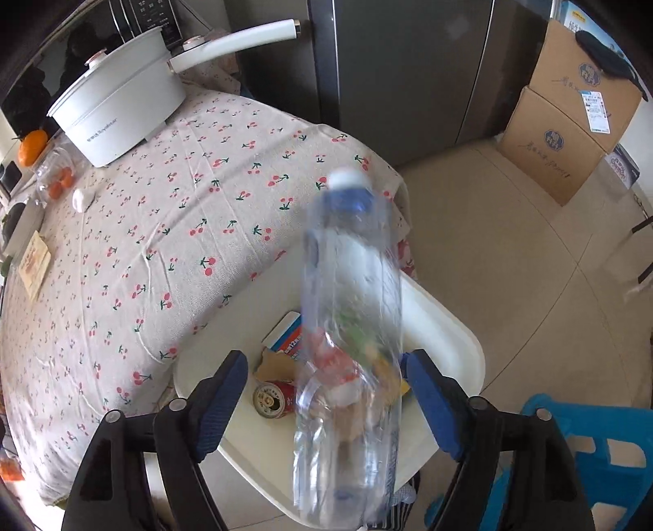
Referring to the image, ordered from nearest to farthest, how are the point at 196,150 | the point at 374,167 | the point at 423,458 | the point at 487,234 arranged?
the point at 423,458 → the point at 374,167 → the point at 196,150 → the point at 487,234

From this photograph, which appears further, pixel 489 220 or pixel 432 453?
pixel 489 220

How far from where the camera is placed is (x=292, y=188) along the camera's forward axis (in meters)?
0.19

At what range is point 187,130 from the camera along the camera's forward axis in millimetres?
255

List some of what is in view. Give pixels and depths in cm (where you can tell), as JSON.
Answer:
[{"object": "red can", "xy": [274, 399]}, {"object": "blue stool", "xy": [591, 449]}, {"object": "clear plastic bottle", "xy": [351, 327]}, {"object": "white trash bin", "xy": [449, 327], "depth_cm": 19.7}, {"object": "fridge", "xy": [408, 74]}]

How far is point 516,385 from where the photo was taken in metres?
0.39

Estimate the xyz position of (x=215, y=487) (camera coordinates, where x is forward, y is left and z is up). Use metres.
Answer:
(0.346, 0.226, -0.402)

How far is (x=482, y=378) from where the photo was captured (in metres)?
0.17

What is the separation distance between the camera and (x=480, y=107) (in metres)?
0.48

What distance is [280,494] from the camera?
0.503 feet

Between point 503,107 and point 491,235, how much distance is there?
20.11 inches

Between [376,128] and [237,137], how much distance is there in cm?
29.7

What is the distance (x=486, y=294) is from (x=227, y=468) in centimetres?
64.4

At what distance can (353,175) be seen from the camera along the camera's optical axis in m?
0.19

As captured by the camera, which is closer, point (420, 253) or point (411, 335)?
point (411, 335)

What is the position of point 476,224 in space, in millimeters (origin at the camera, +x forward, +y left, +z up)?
(534, -369, 155)

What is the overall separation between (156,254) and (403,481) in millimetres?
277

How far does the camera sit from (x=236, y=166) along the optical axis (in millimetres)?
204
